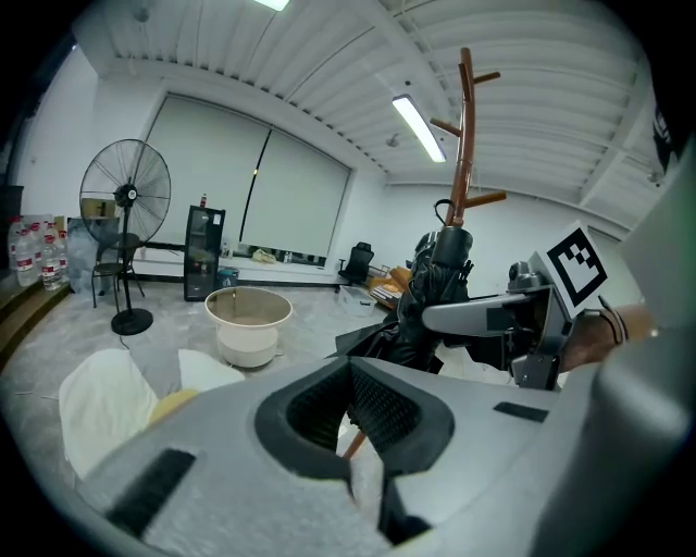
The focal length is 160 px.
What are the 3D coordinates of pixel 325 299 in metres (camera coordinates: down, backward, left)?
(0.375, -2.770, 0.364)

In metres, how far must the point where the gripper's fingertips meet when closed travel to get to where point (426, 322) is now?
0.08

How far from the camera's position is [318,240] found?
324.2 centimetres

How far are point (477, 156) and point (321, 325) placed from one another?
11.012ft

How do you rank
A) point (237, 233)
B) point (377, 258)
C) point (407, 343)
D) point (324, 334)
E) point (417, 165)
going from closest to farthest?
1. point (407, 343)
2. point (324, 334)
3. point (237, 233)
4. point (417, 165)
5. point (377, 258)

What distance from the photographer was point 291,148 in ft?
7.39

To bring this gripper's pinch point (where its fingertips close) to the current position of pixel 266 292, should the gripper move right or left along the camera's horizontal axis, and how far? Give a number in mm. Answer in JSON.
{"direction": "left", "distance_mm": 695}

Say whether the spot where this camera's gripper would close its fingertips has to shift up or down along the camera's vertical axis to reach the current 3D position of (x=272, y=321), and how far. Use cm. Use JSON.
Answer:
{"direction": "down", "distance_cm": 30.3}

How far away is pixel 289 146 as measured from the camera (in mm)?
2219

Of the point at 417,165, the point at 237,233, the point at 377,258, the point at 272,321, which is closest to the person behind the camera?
the point at 272,321

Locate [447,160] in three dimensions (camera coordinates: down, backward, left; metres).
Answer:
(-2.036, -2.213, -1.738)

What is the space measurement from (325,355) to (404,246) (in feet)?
9.22

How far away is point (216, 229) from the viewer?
144.7 cm

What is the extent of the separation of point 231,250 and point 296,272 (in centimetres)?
114.3

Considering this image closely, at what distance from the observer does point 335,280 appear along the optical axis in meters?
3.51

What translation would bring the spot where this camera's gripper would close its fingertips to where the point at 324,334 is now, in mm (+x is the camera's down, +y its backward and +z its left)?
(573, -1635, 255)

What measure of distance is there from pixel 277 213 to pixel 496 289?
12.735 feet

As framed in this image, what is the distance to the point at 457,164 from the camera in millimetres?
256

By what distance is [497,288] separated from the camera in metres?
2.15

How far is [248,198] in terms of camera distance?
2155mm

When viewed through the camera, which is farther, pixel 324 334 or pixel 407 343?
pixel 324 334

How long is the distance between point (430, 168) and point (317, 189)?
2273mm

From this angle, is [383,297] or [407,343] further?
[383,297]

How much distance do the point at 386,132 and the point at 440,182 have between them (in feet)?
4.75

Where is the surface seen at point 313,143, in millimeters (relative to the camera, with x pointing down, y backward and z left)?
(-2353, -2353, 578)

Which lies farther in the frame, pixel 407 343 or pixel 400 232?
pixel 400 232

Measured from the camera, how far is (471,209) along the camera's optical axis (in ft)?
8.02
